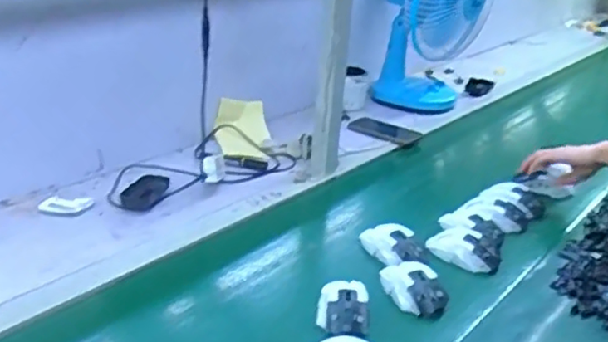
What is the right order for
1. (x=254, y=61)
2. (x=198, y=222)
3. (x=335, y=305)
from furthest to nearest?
(x=254, y=61), (x=198, y=222), (x=335, y=305)

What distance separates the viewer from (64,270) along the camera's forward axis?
2.853 ft

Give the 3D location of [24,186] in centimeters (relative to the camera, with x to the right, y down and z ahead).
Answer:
(-45.8, 2.5, 104.4)

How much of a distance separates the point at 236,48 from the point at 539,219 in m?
0.658

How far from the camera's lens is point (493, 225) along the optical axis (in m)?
1.051

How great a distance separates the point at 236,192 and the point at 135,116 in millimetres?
226

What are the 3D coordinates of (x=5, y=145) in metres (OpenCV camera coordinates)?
(-0.471, -0.040, 1.005)

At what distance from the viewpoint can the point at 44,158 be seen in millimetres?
1051

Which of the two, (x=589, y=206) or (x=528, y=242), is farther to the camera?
(x=589, y=206)

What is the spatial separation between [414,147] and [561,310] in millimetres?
562

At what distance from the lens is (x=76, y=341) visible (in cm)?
75.2

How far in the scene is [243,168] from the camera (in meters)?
1.177

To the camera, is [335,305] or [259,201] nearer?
[335,305]

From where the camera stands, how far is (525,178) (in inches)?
47.49

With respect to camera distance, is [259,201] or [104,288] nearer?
[104,288]

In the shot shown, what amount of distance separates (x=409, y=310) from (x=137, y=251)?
398mm

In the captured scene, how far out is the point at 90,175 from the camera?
111.5 cm

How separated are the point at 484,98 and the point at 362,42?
35.8 centimetres

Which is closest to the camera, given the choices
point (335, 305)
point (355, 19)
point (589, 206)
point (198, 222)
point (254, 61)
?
point (335, 305)

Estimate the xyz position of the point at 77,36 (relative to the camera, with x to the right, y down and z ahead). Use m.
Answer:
(-0.362, -0.214, 1.018)

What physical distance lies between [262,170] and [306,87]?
287 millimetres

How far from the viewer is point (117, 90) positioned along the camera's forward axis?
1092 millimetres

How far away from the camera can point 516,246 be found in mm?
1035
